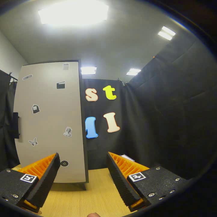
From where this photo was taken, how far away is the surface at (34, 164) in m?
0.07
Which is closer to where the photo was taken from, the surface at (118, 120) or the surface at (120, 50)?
surface at (118, 120)
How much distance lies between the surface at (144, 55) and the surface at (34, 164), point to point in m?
3.17
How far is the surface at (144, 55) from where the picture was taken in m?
2.33
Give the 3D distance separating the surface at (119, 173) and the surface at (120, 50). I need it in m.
2.79
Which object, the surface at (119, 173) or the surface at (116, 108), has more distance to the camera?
surface at (116, 108)
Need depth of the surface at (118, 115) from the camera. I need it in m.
1.21
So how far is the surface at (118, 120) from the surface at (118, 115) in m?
0.08
